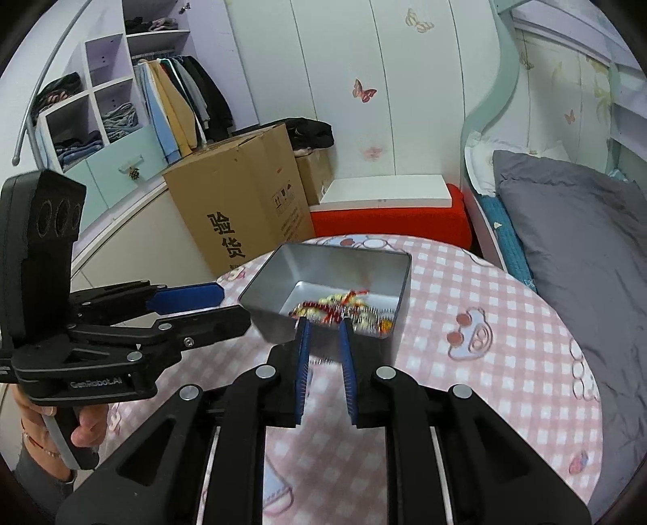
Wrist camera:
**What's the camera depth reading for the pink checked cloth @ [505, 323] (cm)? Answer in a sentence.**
I'd estimate 20.5 centimetres.

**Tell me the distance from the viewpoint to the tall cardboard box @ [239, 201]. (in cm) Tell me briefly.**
Depth: 81.0 centimetres.

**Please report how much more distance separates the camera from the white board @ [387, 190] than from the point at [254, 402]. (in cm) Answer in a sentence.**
It's 110.0 centimetres deeper.

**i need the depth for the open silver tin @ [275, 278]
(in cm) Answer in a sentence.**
Its depth is about 27.1 centimetres.

